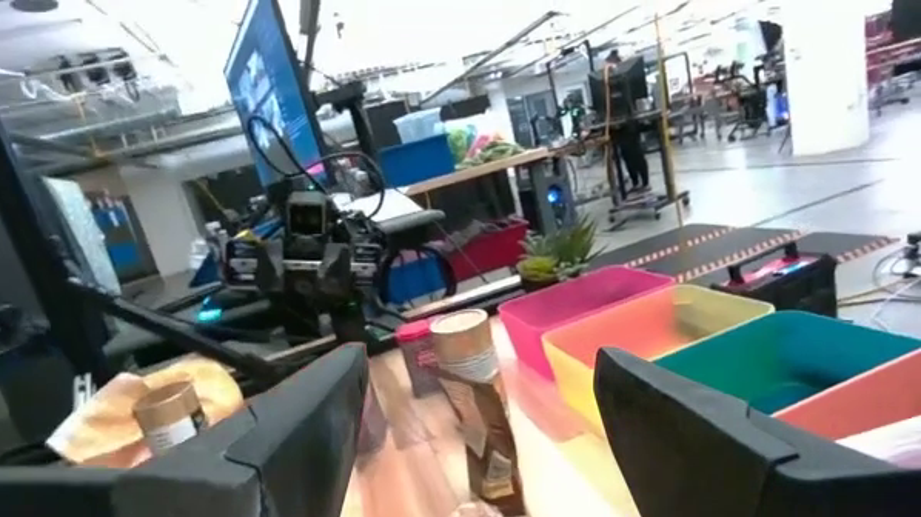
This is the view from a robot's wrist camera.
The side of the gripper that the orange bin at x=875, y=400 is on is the right.
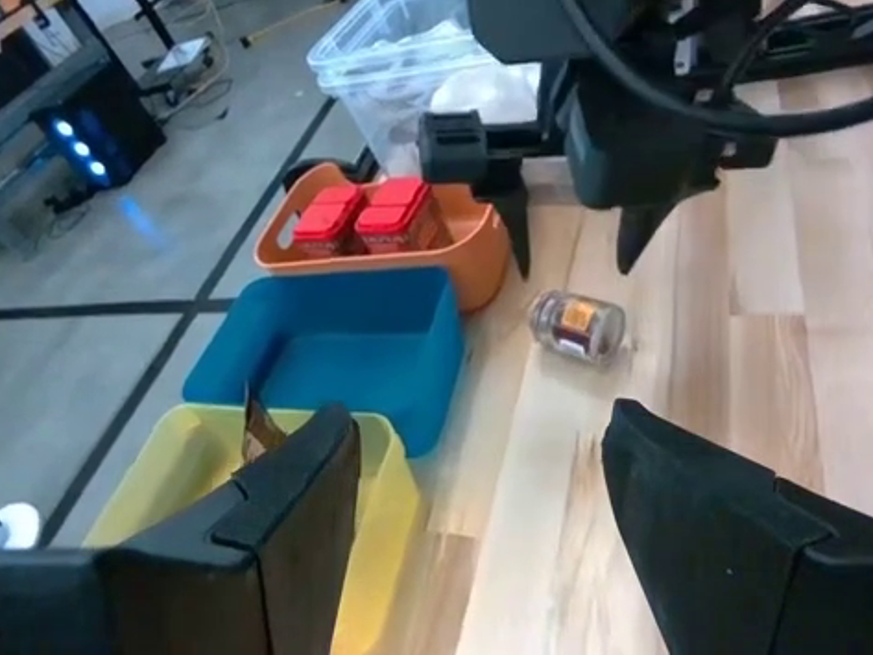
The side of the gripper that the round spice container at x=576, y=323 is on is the right.
